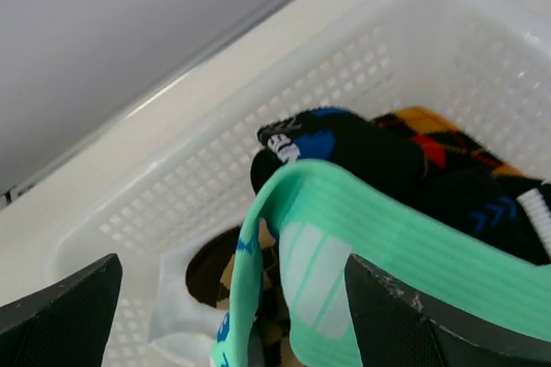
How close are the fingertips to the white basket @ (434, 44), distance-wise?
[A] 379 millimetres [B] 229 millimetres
[B]

